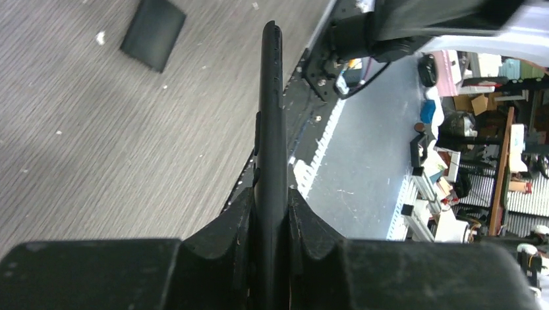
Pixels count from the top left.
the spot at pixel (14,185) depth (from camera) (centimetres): 19.8
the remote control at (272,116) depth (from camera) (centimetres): 12.5
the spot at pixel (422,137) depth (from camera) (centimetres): 74.0
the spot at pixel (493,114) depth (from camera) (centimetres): 369.5
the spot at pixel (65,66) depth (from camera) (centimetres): 21.5
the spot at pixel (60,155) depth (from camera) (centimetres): 21.6
